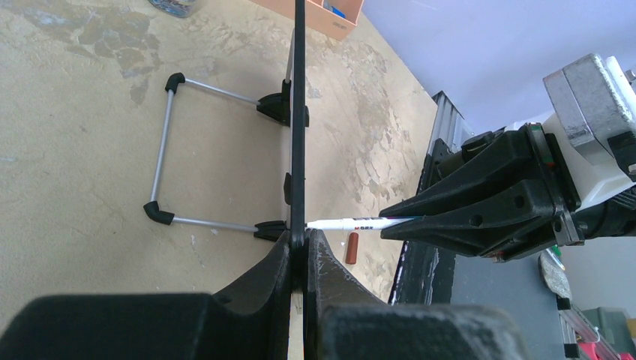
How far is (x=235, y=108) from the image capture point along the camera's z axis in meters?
0.375

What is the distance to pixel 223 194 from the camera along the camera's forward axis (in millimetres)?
324

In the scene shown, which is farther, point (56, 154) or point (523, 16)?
point (523, 16)

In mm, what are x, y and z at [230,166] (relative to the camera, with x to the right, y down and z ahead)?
(-98, -17, 341)

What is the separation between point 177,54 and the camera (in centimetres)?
35.1

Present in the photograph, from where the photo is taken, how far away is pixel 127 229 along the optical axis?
10.12 inches

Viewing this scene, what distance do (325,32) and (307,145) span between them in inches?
10.11

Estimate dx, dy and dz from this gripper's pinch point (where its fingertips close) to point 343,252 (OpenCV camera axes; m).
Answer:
(0.034, 0.060, 0.251)

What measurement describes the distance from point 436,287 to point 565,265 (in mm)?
846

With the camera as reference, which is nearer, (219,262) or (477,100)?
(219,262)

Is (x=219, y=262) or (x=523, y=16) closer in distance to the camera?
(x=219, y=262)

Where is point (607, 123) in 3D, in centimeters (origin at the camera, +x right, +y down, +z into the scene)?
(12.2, -2.6, 13.6)

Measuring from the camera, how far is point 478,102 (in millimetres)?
802

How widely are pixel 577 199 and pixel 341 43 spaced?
1.670 ft

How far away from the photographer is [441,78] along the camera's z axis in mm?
799

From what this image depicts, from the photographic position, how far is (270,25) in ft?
1.572

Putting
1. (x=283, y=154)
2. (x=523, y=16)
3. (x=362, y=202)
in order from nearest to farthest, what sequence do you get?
(x=283, y=154), (x=362, y=202), (x=523, y=16)

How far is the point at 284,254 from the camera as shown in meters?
0.111

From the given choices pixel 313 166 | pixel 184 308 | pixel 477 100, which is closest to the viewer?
pixel 184 308

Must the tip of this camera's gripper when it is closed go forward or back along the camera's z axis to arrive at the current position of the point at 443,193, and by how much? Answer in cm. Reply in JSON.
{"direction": "forward", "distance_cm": 8.5}

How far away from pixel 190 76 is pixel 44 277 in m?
0.231

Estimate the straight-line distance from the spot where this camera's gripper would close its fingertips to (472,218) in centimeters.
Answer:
12.6

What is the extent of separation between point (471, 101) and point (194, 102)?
70.3cm

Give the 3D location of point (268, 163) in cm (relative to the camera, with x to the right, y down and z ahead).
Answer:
(-6.4, -2.4, 37.7)

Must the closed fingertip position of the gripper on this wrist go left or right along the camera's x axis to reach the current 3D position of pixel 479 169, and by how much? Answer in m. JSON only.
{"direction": "right", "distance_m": 0.113}

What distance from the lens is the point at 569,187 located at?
183 millimetres

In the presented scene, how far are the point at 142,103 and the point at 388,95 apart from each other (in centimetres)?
46.0
